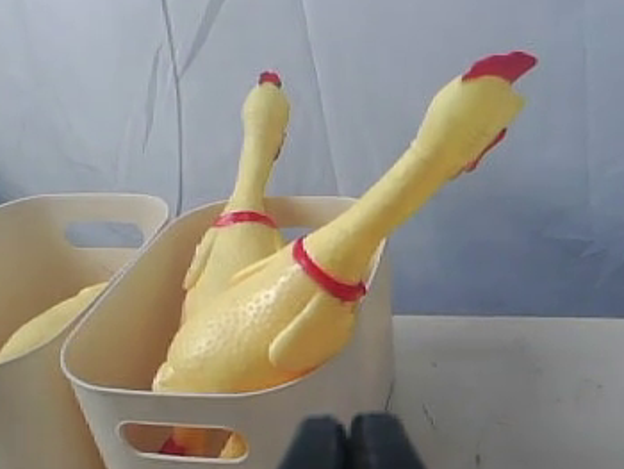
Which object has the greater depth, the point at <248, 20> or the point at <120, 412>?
point at <248, 20>
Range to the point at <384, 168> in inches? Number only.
34.2
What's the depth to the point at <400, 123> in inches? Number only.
33.0
